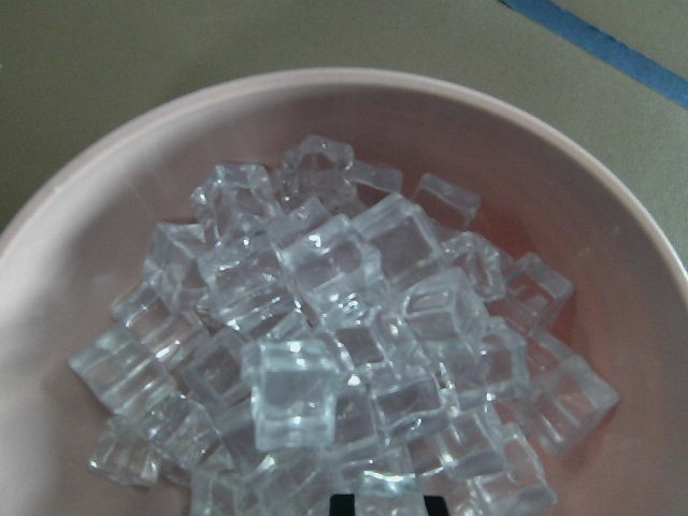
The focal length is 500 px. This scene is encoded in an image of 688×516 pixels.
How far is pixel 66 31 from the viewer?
19.9 cm

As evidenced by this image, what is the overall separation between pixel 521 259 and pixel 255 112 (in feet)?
0.35

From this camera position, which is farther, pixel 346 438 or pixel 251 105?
pixel 346 438

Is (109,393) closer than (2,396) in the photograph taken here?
No

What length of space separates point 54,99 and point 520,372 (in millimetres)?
206

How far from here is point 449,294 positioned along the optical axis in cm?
14.9

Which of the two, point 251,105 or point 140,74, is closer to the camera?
point 251,105

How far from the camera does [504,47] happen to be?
0.21 m

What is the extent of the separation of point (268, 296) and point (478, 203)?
78 millimetres

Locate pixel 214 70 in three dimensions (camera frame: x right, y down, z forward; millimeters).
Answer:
(-54, -76, 204)

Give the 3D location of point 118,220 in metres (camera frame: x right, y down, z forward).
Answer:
(-0.067, -0.010, 0.146)

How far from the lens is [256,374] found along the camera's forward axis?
129 millimetres

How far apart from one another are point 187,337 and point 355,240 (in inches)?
2.72

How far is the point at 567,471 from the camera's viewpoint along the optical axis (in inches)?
6.88

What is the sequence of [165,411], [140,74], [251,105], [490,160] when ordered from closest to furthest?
[251,105] → [490,160] → [165,411] → [140,74]

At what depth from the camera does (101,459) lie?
0.17 m

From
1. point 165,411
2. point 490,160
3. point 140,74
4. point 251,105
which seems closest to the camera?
point 251,105

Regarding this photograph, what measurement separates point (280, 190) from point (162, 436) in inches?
3.66

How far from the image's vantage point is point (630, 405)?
0.16 meters

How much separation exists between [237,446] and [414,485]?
5.7cm

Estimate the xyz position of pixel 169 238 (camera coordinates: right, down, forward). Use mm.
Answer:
(-57, -6, 162)

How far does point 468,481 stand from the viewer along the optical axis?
0.17 meters

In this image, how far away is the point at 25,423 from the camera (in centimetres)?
14.7
